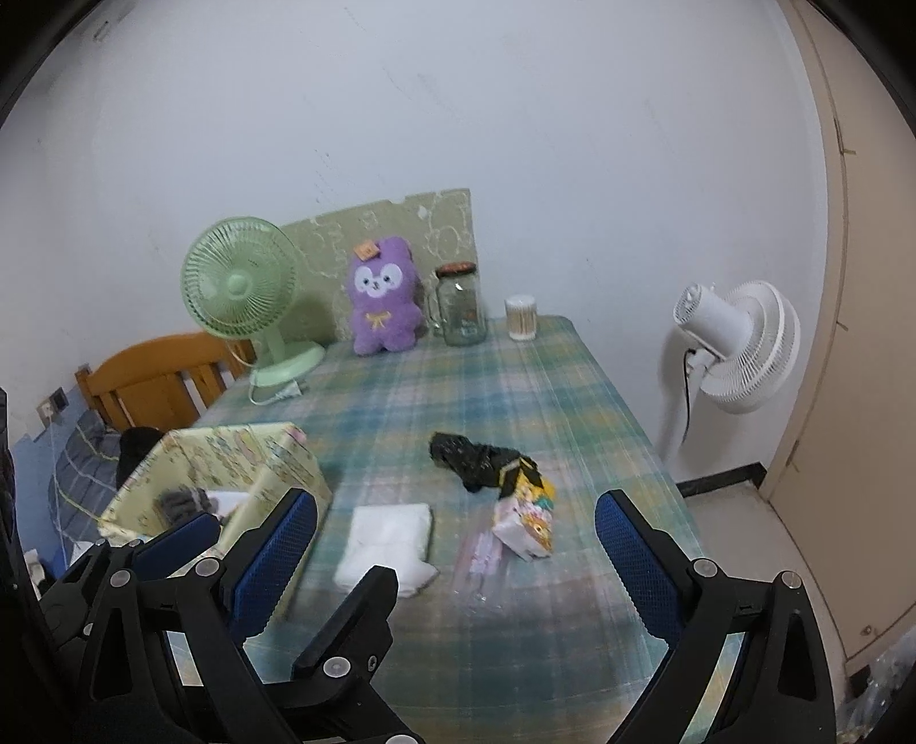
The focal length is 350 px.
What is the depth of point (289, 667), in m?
0.185
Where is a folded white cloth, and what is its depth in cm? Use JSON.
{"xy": [390, 541], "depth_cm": 26.1}
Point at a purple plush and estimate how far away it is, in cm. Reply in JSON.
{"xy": [384, 304], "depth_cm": 61.3}
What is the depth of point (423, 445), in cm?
40.5
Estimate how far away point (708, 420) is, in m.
0.875
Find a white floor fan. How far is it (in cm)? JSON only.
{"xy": [739, 344], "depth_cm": 51.1}
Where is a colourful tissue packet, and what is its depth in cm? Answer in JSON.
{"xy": [530, 515], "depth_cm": 25.5}
